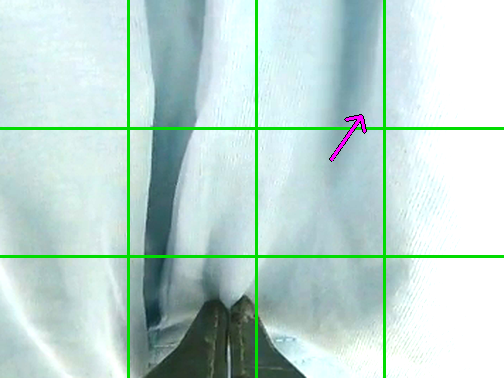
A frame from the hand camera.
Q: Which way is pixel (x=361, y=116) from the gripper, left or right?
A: right
